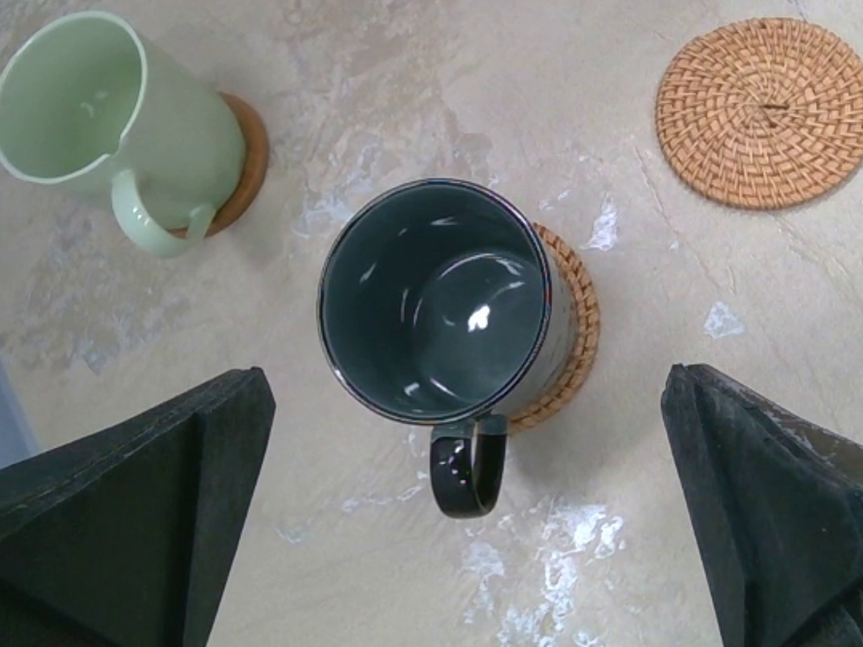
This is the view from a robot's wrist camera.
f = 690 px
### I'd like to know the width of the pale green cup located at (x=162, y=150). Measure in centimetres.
I'd estimate 8 cm.

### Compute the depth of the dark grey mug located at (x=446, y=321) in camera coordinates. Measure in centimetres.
Roughly 33 cm from the viewpoint.

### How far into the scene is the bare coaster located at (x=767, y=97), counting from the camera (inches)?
It's roughly 13 in from the lens.

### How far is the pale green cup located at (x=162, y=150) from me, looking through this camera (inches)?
It's about 13 in away.

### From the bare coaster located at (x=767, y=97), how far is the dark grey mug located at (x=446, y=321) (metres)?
Close to 0.19 m.

